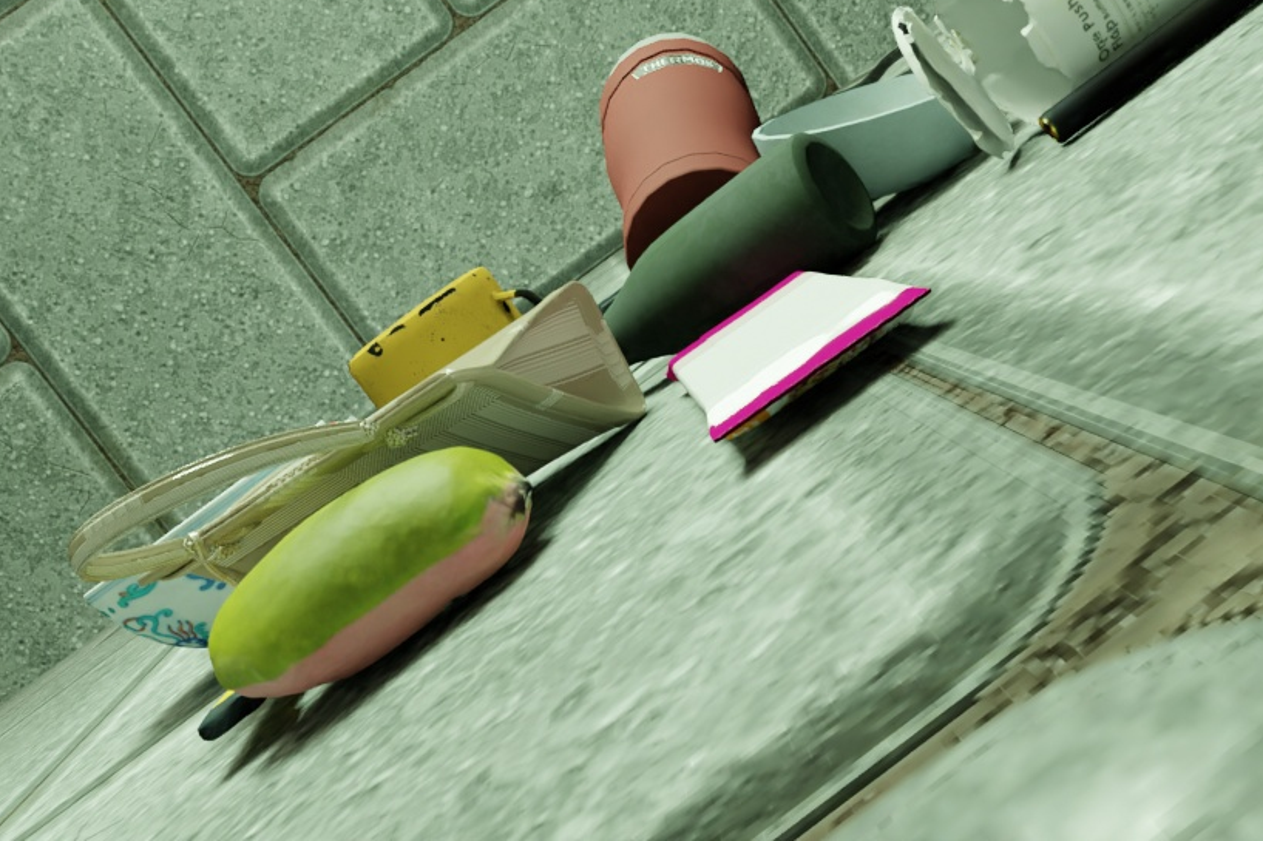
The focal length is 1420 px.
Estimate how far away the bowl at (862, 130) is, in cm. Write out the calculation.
Opposite edges: (759, 152), (932, 92)
Physical span ~ 8.2 cm
Span in pixels = sqrt((932 - 759)**2 + (152 - 92)**2) = 183 px
Depth = focal length * physical span / span in pixels = 1420 * 8.2 / 183 = 63.6 cm
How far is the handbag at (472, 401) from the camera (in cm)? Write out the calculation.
Opposite edges: (83, 582), (611, 331)
Physical span ~ 21.6 cm
Span in pixels = sqrt((611 - 83)**2 + (582 - 331)**2) = 585 px
Depth = focal length * physical span / span in pixels = 1420 * 21.6 / 585 = 52.4 cm
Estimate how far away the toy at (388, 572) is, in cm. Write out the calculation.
Opposite edges: (218, 683), (509, 462)
Physical span ~ 11.9 cm
Span in pixels = sqrt((509 - 218)**2 + (683 - 462)**2) = 365 px
Depth = focal length * physical span / span in pixels = 1420 * 11.9 / 365 = 46.3 cm
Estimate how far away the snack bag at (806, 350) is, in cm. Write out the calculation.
Opposite edges: (710, 439), (927, 288)
Physical span ~ 8.6 cm
Span in pixels = sqrt((927 - 710)**2 + (439 - 288)**2) = 264 px
Depth = focal length * physical span / span in pixels = 1420 * 8.6 / 264 = 46.3 cm
